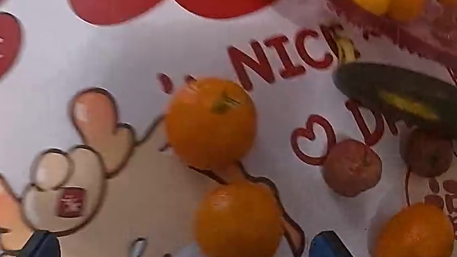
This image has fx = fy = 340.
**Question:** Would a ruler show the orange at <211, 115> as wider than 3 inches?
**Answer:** no

